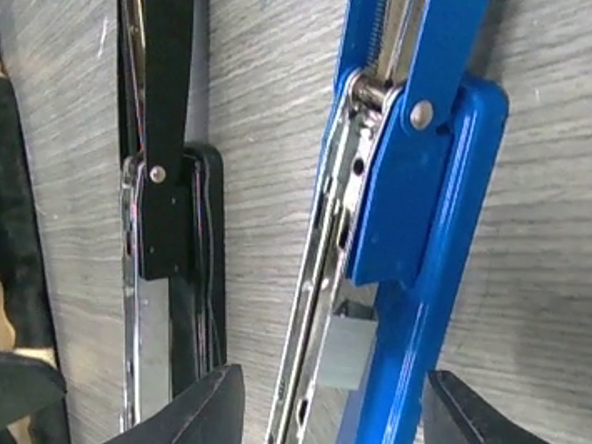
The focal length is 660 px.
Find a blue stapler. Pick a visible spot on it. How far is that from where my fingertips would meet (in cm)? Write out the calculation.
Where the fingertips would meet: pixel (331, 383), depth ≈ 14.9 cm
Blue stapler: pixel (414, 126), depth ≈ 13.5 cm
Forward = object depth − fingertip depth = 13.5 − 14.9 = -1.4 cm
Right of the fingertips ≈ 1.7 cm
Down from the fingertips ≈ -5.5 cm
Straight-line distance = √(forward² + right² + down²) = √((-1.4)² + 1.7² + (-5.5)²) = 5.9 cm
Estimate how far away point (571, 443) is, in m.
0.15
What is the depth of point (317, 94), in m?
0.20
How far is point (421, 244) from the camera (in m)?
0.16
